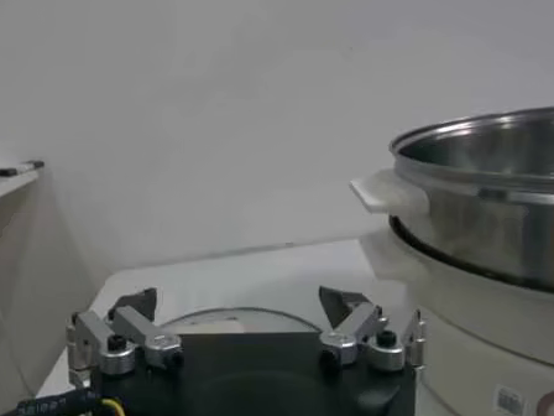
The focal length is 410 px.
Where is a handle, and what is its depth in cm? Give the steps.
Location: (388, 195)
Edges: (354, 191), (423, 191)
Apparent size = 423 - 354 = 69 px
Actual size ≈ 5.7 cm
Depth = focal length * actual size / apparent size = 410 * 5.7 / 69 = 33.9 cm
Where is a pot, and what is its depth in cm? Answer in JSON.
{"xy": [492, 195], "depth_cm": 25.4}
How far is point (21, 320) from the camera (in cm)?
79.1
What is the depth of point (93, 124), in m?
0.69
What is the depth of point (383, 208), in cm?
31.7
